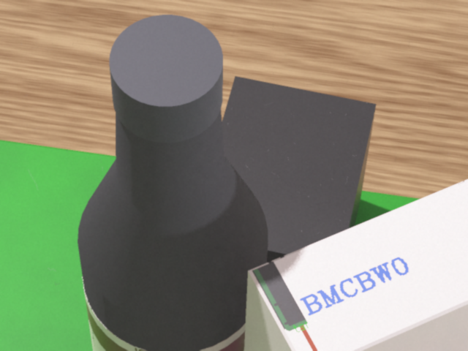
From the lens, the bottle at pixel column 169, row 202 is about 43.0 centimeters away.
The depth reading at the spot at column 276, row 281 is 42.5 centimeters.
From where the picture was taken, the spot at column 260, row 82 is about 59.2 centimeters away.
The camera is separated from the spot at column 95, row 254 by 46.2 centimeters.
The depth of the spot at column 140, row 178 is 42.4 centimeters.
